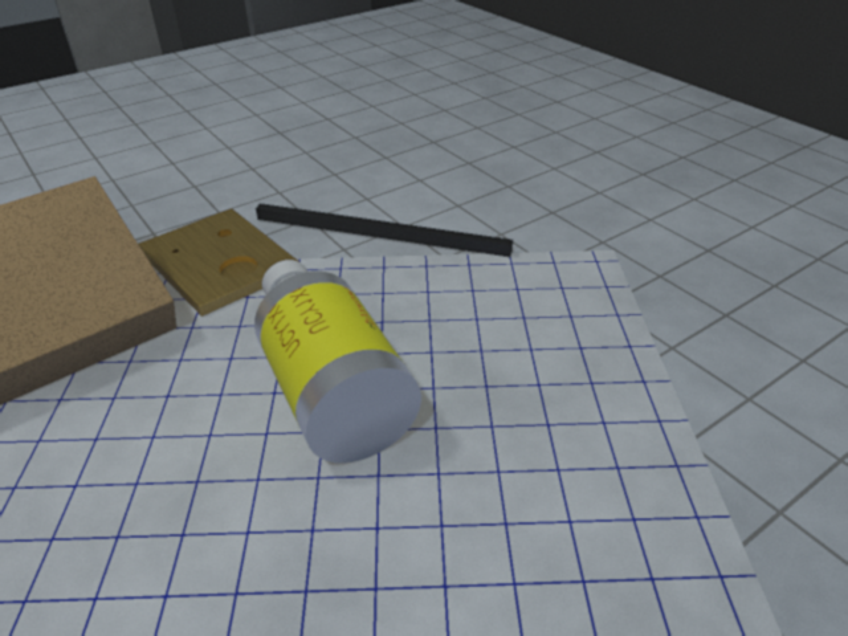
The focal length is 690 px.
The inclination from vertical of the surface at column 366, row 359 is 79 degrees.
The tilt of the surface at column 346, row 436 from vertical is 0 degrees.
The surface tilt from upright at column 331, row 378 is 66 degrees.
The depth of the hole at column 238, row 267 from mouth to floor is 0.5 cm.
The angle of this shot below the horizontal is 39 degrees.
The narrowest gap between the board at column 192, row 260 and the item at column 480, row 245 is 1.2 cm.
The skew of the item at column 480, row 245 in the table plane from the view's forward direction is 73 degrees.
